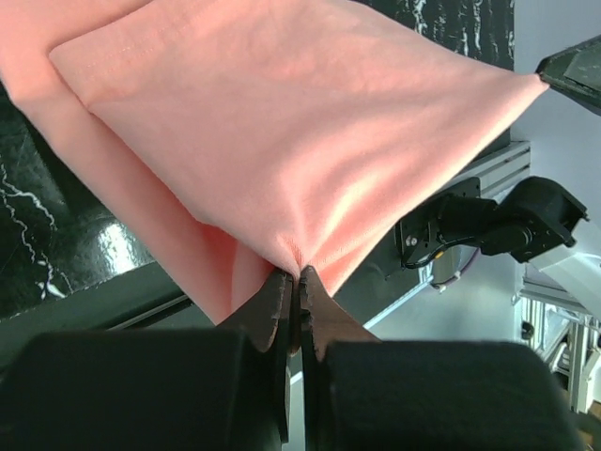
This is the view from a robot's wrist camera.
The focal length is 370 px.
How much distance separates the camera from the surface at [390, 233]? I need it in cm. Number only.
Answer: 42.7
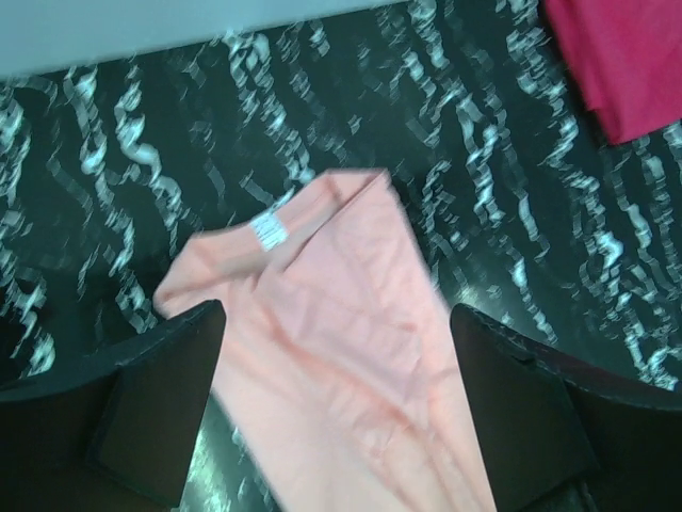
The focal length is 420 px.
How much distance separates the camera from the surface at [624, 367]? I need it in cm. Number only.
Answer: 46.7
